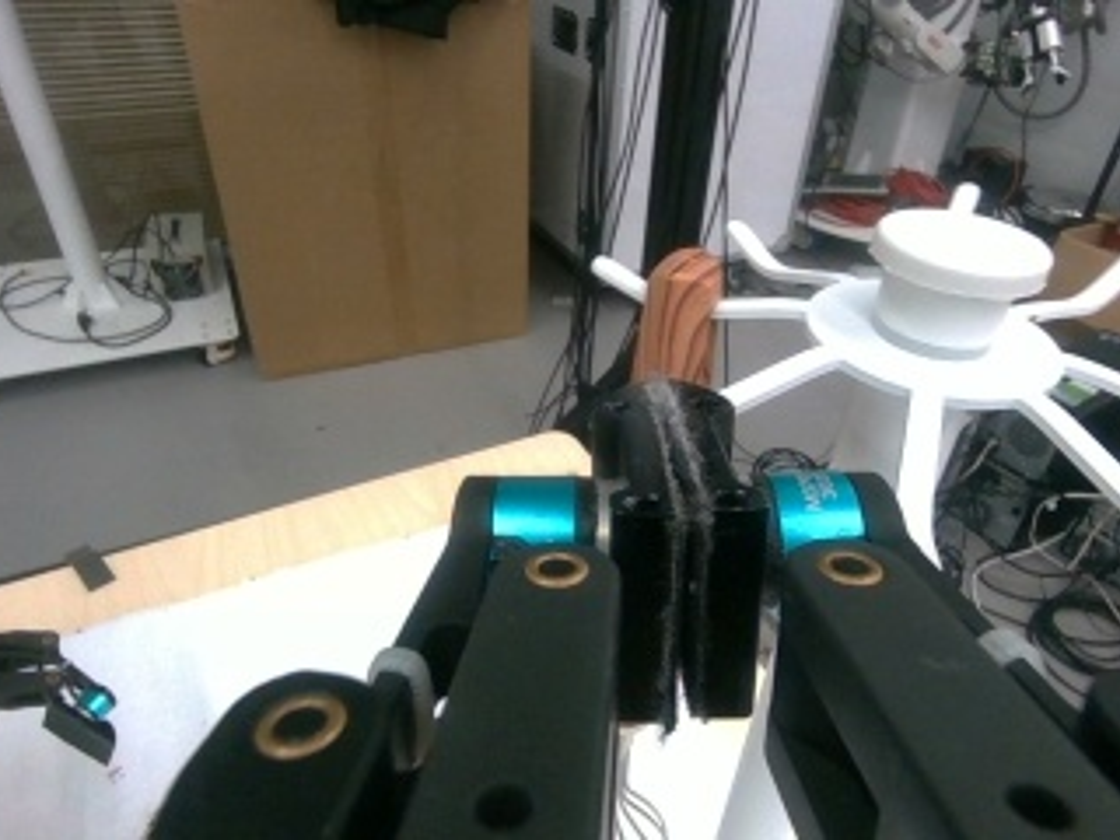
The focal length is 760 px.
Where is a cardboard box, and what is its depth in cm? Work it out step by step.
Pixel: (358, 173)
Edges: (218, 189), (526, 189)
Apparent size = 526 - 218 = 308 px
True size ≈ 70.9 cm
Distance from the camera = focal length · true size / apparent size = 760 · 70.9 / 308 = 174.9 cm
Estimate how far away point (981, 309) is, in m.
0.111
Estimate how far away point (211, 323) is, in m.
1.978
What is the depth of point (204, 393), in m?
1.866
